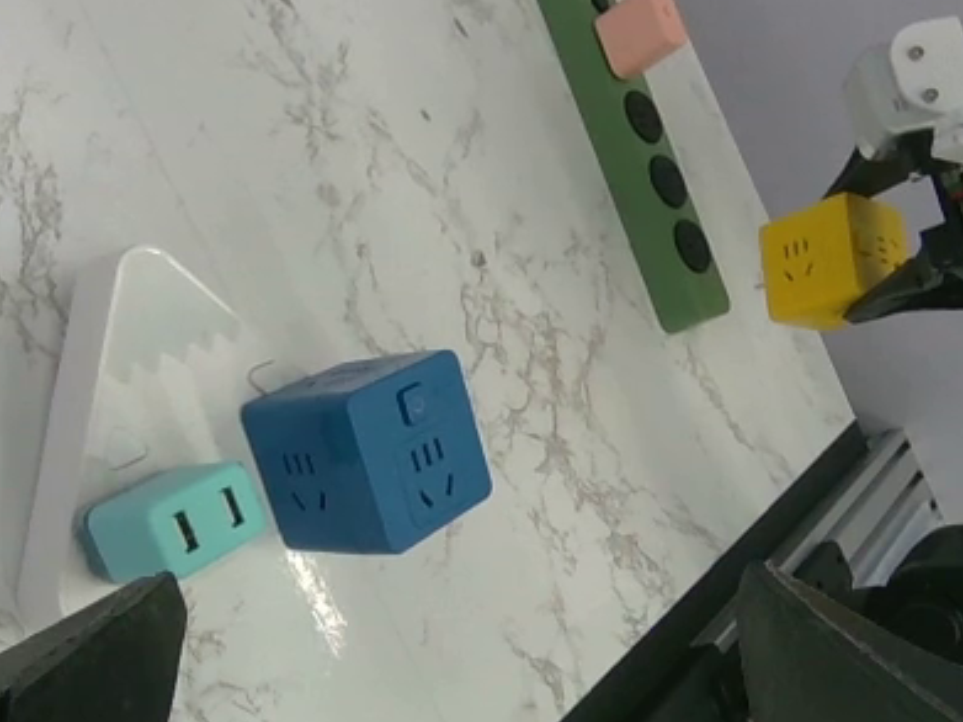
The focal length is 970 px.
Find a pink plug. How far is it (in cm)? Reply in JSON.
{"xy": [641, 30], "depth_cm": 58.8}
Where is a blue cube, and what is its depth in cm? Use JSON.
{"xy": [368, 444], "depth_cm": 32.1}
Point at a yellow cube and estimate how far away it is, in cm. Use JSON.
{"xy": [828, 252], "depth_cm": 53.3}
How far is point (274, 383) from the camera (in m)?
0.367
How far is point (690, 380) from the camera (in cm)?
63.8
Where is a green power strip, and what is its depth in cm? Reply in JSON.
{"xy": [619, 112], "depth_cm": 61.1}
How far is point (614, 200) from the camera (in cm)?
62.7
